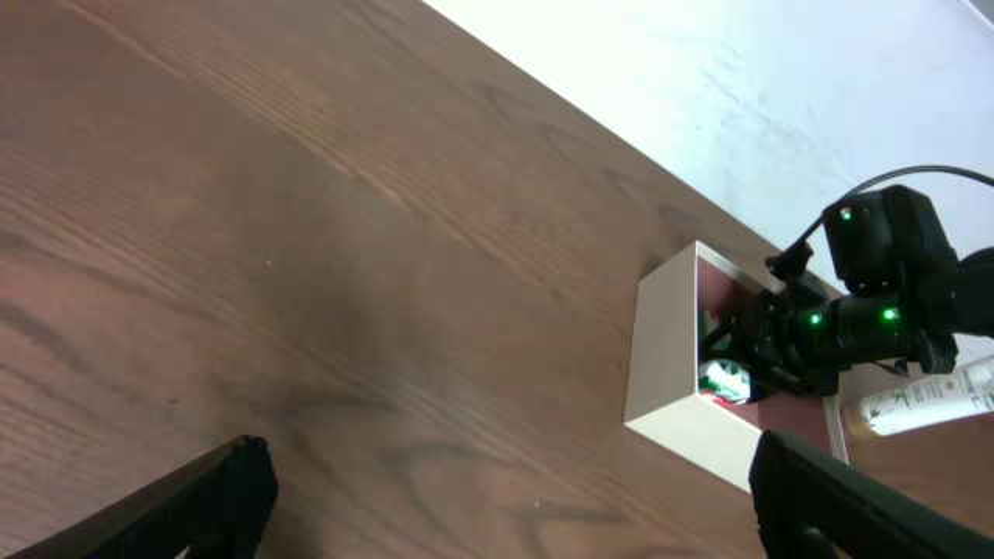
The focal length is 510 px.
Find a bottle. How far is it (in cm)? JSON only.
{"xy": [940, 398], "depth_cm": 57.7}
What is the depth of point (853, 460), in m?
0.628
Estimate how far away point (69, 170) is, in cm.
34.7
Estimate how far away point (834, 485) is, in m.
0.072
